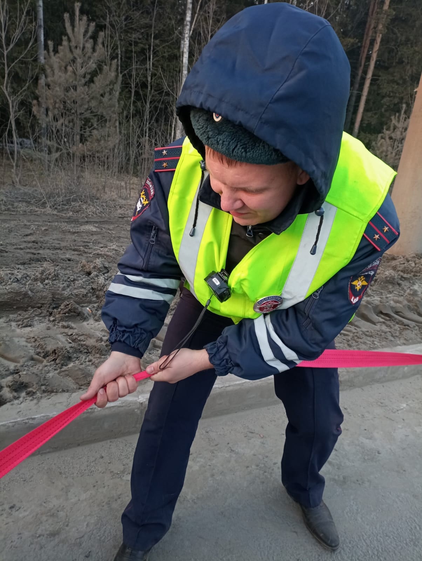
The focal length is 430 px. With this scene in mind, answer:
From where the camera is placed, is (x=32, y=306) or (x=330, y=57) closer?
(x=330, y=57)

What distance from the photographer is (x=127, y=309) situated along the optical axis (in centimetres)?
172

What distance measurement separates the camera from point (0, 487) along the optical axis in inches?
85.4

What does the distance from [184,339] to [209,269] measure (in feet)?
1.15

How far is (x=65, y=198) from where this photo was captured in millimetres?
7922

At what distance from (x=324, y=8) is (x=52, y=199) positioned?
1047 cm

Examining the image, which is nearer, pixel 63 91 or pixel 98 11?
pixel 63 91

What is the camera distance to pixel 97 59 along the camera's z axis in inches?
465

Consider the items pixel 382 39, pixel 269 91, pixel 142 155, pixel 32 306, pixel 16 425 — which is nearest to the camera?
pixel 269 91

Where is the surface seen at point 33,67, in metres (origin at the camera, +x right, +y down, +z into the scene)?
(-6.09, -7.27, 14.70)

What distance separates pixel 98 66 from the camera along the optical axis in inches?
611

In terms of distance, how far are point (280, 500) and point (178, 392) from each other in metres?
1.00

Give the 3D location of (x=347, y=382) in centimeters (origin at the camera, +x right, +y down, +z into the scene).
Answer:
(106, 79, 333)

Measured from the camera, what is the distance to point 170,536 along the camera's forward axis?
6.68 ft

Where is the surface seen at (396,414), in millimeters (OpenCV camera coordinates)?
(1354, 976, 3137)

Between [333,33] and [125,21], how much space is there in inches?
736

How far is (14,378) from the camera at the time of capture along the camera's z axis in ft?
8.58

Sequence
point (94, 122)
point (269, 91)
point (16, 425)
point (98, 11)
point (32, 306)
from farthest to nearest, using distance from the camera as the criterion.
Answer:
1. point (98, 11)
2. point (94, 122)
3. point (32, 306)
4. point (16, 425)
5. point (269, 91)

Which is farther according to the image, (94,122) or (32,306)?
(94,122)

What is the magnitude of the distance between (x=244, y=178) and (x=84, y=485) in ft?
6.05

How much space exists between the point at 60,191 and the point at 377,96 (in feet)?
66.2

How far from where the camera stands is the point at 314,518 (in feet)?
6.93

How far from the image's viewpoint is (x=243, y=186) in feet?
4.16
